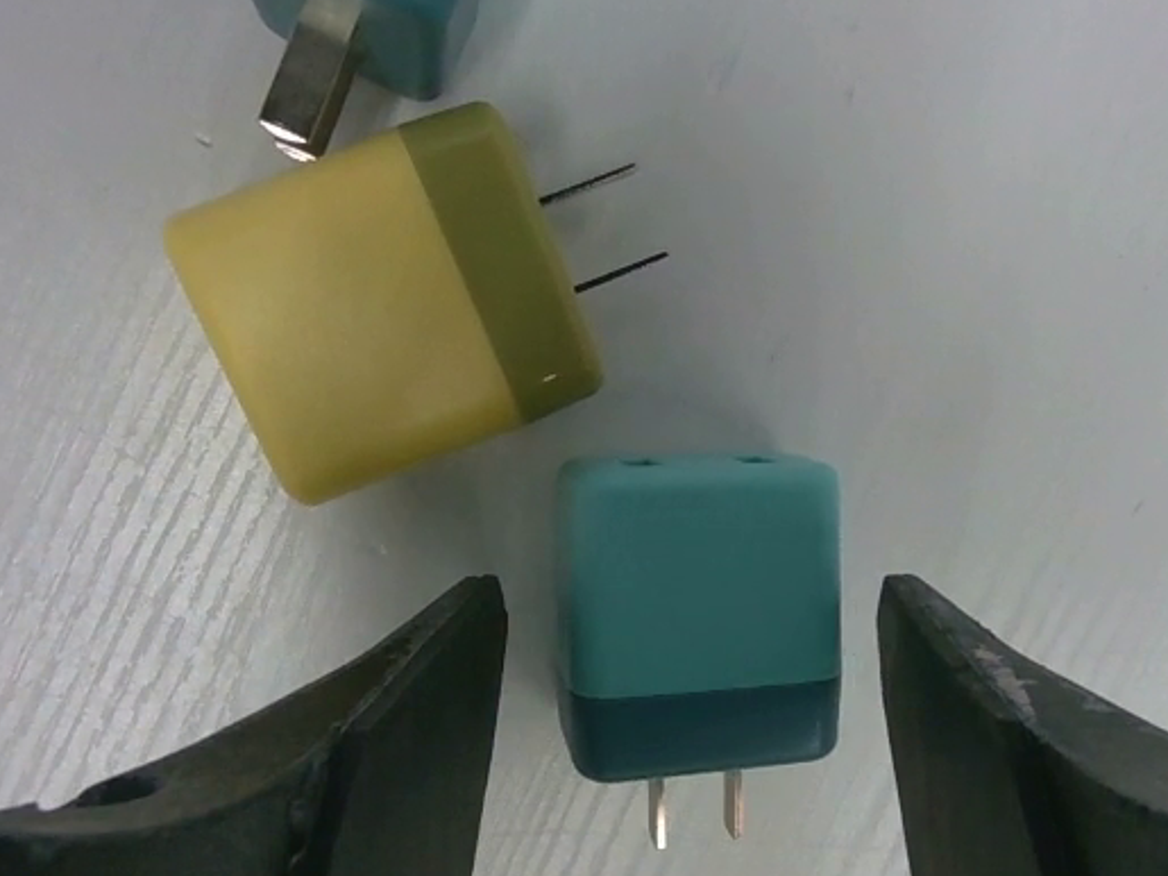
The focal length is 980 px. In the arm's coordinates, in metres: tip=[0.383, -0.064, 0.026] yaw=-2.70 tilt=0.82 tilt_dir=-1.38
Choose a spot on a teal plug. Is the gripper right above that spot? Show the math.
Teal plug: at (699, 611)
Spot straight below the gripper: (692, 597)
Offset right in the picture ≈ -0.002 m
Offset up in the picture ≈ 0.001 m
Picture right, in the arm's axes = (cos(yaw), sin(yaw)) = (cos(-2.70), sin(-2.70)) = (-0.904, -0.427)
Picture up, in the arm's axes = (-sin(yaw), cos(yaw)) = (0.427, -0.904)
Move = offset right × picture right + offset up × picture up = -0.002 × (-0.904, -0.427) + 0.001 × (0.427, -0.904) = (0.002, 0.000) m
New position = tip + move = (0.383, -0.064) + (0.002, 0.000) = (0.385, -0.064) m
Distance to move = √(0.002² + 0.000²) = 0.002 m
Lined up (within 0.02 m)? 0.002 < 0.02, so yes
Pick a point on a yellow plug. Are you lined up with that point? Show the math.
Yellow plug: at (373, 302)
Spot straight below the gripper: (692, 597)
Offset right in the picture ≈ -0.044 m
Offset up in the picture ≈ 0.043 m
Picture right, in the arm's axes = (cos(yaw), sin(yaw)) = (cos(-2.70), sin(-2.70)) = (-0.904, -0.427)
Picture up, in the arm's axes = (-sin(yaw), cos(yaw)) = (0.427, -0.904)
Move = offset right × picture right + offset up × picture up = -0.044 × (-0.904, -0.427) + 0.043 × (0.427, -0.904) = (0.058, -0.020) m
New position = tip + move = (0.383, -0.064) + (0.058, -0.020) = (0.441, -0.084) m
Distance to move = √(0.058² + (-0.020)²) = 0.061 m
Lined up (within 0.02 m)? 0.061 ≥ 0.02, so no
